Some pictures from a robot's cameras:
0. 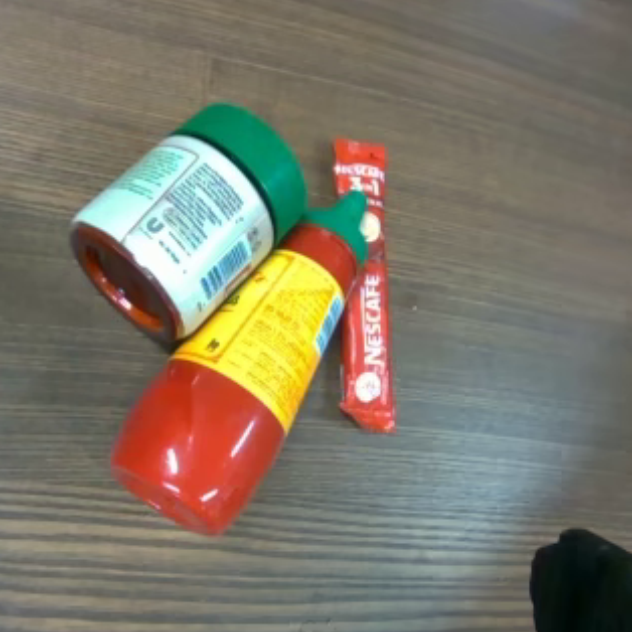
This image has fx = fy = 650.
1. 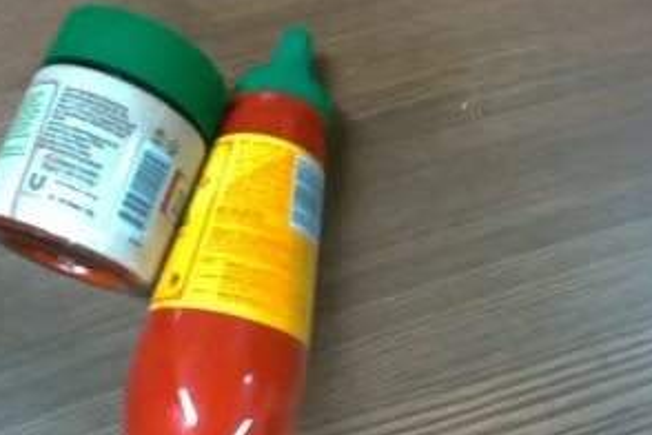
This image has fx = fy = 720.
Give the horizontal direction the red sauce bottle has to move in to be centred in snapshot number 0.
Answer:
right
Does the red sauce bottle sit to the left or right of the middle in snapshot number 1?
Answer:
left
